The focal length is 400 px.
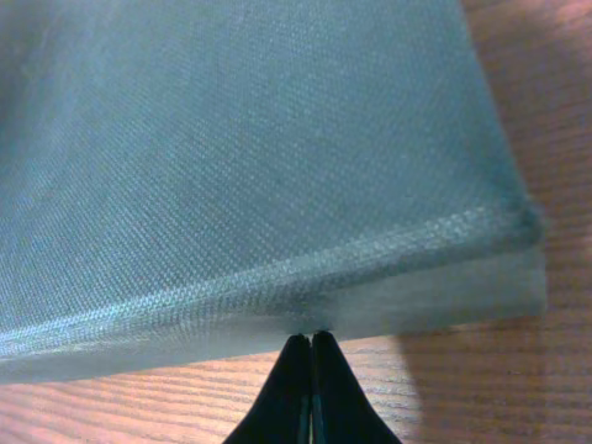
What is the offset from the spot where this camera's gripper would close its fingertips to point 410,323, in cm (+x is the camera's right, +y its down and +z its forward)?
(2.9, -0.7, 1.2)

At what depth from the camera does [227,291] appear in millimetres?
64

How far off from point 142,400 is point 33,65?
14.1 cm

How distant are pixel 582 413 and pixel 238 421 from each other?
112 millimetres

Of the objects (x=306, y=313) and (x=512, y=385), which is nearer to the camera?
(x=306, y=313)

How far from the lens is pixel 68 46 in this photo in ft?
0.400

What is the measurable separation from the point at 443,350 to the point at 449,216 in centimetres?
8.6

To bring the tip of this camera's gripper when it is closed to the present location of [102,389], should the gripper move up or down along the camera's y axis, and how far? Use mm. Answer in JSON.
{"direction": "down", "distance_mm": 47}

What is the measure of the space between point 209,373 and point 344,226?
0.435 feet

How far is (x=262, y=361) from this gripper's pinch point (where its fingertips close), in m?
0.064

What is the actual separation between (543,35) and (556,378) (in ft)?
0.365

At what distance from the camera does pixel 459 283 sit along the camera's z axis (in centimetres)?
6.5

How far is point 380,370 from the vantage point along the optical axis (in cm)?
13.0

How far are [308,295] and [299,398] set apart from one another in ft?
0.059

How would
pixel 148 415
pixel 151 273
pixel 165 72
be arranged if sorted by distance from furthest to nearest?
pixel 148 415, pixel 165 72, pixel 151 273

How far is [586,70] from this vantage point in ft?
0.405

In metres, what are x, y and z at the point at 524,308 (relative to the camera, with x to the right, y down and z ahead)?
(0.058, 0.022, 0.100)

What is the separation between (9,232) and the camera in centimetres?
10.2

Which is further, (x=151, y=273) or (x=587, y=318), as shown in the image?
(x=587, y=318)

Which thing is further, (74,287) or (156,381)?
(156,381)

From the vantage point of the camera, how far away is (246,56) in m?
0.081

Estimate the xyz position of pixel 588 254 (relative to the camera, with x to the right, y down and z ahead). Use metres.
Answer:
(0.082, 0.009, 0.109)

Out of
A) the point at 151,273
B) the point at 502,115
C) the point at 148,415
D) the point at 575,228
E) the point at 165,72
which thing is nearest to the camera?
the point at 151,273

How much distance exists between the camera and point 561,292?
0.361 feet

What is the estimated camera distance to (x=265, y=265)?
6.1 cm

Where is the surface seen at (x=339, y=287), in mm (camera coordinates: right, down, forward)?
(7, 10, 60)

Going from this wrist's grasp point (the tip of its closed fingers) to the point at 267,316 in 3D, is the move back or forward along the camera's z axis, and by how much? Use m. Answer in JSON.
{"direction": "back", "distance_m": 0.019}
